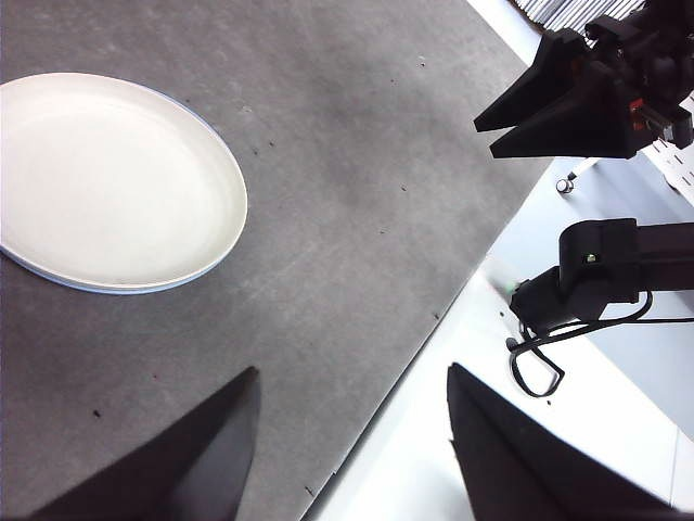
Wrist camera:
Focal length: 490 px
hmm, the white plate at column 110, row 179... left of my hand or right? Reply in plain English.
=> Aligning the TCP with the white plate at column 110, row 179 requires a shift to the left.
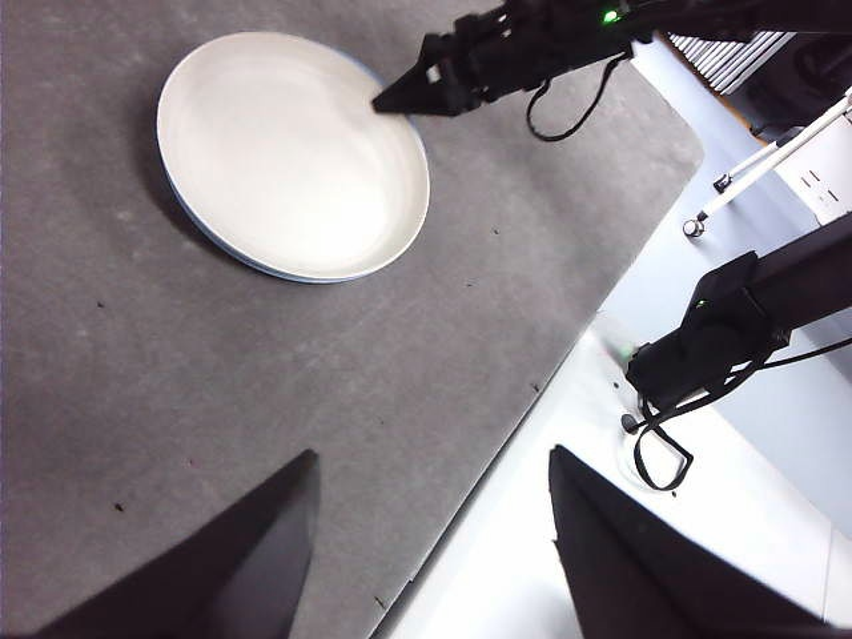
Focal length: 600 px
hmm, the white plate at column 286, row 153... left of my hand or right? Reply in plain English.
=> Aligning the TCP with the white plate at column 286, row 153 requires a shift to the left.
